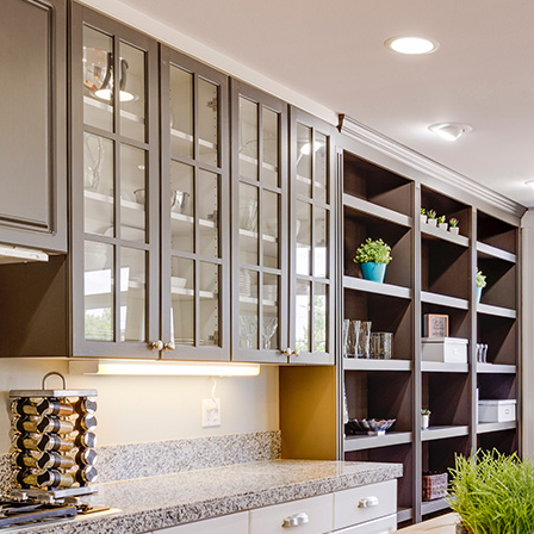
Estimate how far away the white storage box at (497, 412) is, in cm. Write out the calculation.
Endpoints: (477, 411), (516, 410)
True size ≈ 25.2 cm
Size in pixels = √((516 - 477)² + (411 - 410)²) = 39 px
Focal length ≈ 970 px
Distance = focal length · true size / size in pixels = 970 · 25.2 / 39 = 626.8 cm
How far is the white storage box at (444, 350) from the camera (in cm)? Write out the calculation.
Endpoints: (421, 348), (467, 351)
True size ≈ 25.1 cm
Size in pixels = √((467 - 421)² + (351 - 348)²) = 46 px
Distance = focal length · true size / size in pixels = 970 · 25.1 / 46 = 529.3 cm
